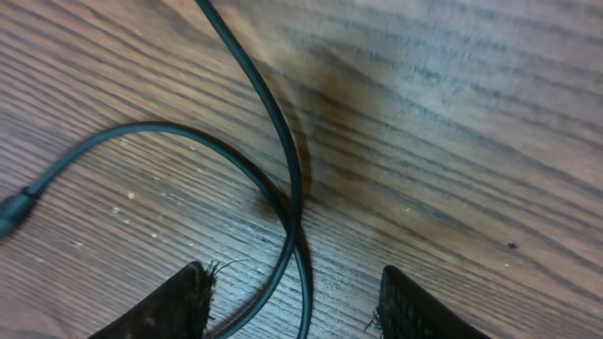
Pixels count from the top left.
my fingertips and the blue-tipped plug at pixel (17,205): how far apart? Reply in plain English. The blue-tipped plug at pixel (17,205) is 13.3 centimetres away.
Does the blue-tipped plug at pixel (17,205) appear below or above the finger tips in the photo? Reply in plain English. The blue-tipped plug at pixel (17,205) appears above the finger tips in the photo.
